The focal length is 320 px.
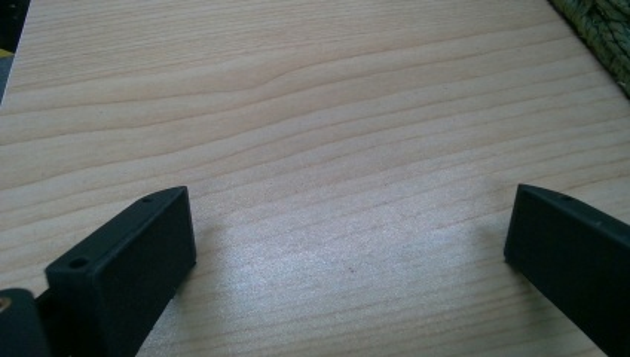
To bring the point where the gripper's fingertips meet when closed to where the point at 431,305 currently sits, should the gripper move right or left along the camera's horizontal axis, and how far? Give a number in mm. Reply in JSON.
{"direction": "right", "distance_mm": 24}

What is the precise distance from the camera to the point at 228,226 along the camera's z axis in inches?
4.11

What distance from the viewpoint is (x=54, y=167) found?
112 millimetres

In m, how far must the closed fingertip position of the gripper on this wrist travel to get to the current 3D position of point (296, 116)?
0.036

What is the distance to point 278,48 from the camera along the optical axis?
0.459ft

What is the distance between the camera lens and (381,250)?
0.101m

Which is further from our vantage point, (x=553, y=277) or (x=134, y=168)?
(x=134, y=168)

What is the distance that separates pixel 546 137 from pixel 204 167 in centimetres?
12.7

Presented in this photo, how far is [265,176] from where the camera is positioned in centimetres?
11.2

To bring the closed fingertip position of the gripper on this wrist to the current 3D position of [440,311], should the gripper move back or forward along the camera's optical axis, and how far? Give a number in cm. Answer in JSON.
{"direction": "back", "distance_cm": 1.9}

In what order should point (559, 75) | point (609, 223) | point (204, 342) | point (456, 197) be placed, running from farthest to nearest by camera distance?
point (559, 75) → point (456, 197) → point (204, 342) → point (609, 223)

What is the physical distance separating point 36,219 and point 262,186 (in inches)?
2.93

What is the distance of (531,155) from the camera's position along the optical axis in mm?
116

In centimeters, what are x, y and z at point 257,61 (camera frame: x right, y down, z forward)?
(-2.4, -4.9, 13.6)

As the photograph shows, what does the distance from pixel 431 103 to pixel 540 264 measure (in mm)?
72

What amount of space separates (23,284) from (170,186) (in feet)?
0.163

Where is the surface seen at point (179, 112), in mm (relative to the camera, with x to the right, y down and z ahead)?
(-52, -25, 124)

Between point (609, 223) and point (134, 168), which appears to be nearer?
point (609, 223)

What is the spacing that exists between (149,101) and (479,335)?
0.139 meters

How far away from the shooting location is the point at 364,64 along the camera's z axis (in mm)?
136

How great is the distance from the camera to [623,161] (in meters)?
0.115

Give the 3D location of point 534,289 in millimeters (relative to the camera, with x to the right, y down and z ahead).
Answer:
(63, 32, 92)

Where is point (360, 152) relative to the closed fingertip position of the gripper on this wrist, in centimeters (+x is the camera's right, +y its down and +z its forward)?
(0.6, -1.6, 0.5)

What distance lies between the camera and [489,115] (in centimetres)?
12.5

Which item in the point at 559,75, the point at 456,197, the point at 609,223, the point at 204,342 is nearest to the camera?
the point at 609,223

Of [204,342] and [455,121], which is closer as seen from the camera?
[204,342]

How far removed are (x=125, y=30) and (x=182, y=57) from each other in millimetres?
33
